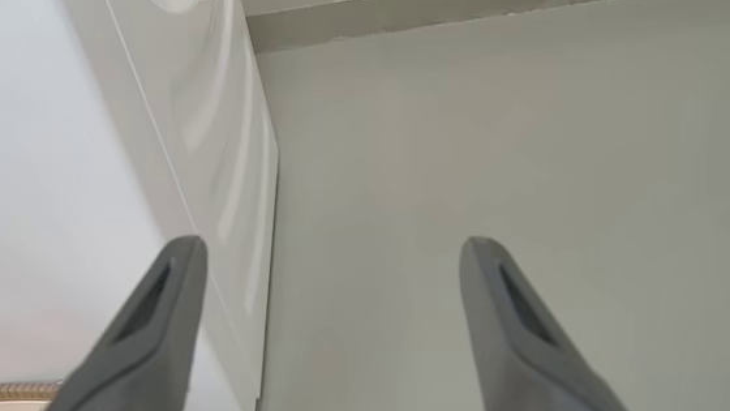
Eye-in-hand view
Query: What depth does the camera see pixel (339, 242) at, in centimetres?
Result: Around 70.4 centimetres.
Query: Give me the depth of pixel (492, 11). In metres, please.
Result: 1.006 metres, roughly.
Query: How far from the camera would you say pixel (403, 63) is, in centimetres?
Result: Roughly 94.9 centimetres.
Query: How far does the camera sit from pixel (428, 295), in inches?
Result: Maybe 25.0 inches.
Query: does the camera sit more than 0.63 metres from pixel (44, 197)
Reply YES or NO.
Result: NO
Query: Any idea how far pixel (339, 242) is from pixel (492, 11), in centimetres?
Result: Roughly 51.2 centimetres in a straight line.
